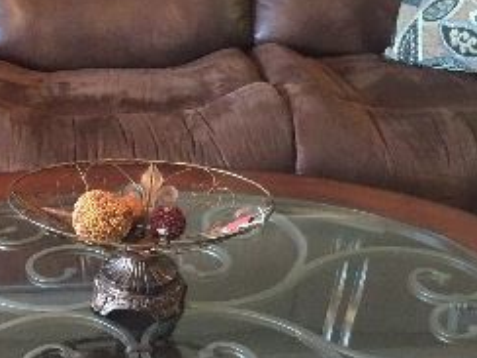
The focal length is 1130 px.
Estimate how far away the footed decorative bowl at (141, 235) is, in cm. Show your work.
Endpoints: (9, 202), (275, 202)
Real size ≈ 30.3 cm
Apparent size = 275 − 9 = 266 px
Depth = focal length × real size ÷ apparent size = 1130 × 30.3 ÷ 266 = 128.7 cm
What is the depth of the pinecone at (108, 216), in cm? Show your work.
Endpoints: (70, 214), (136, 214)
Real size ≈ 7.3 cm
Apparent size = 136 − 70 = 66 px
Depth = focal length × real size ÷ apparent size = 1130 × 7.3 ÷ 66 = 125.0 cm
